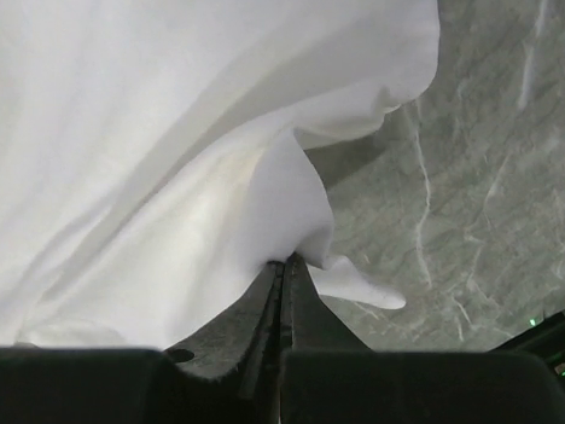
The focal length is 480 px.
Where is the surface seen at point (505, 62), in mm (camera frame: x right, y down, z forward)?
(85, -57, 177)

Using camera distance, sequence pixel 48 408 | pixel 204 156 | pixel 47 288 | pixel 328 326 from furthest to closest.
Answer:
pixel 47 288, pixel 204 156, pixel 328 326, pixel 48 408

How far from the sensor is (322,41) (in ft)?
0.554

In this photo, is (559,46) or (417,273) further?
(417,273)

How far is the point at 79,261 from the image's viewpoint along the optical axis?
0.222 meters

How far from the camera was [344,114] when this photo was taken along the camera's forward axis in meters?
0.182

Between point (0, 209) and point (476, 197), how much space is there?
208 millimetres

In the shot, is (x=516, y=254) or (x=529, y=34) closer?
(x=529, y=34)

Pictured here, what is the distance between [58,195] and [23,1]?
0.251 ft

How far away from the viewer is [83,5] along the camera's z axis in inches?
6.16

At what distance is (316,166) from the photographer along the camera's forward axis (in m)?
0.200

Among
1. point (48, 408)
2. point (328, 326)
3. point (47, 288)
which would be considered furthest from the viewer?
point (47, 288)

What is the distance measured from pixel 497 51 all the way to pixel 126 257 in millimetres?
181

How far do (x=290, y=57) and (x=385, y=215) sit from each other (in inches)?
3.41

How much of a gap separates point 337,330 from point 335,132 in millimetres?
113

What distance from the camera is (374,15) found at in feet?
0.538

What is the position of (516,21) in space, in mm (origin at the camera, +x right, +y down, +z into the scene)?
(85, -70, 168)

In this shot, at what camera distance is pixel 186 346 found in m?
0.081

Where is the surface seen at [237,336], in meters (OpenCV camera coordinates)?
(-0.008, 0.022, 0.085)

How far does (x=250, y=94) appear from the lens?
0.180 m

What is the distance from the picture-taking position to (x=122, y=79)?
0.173 m

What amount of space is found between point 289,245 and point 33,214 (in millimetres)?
120

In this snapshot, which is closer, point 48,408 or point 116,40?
point 48,408
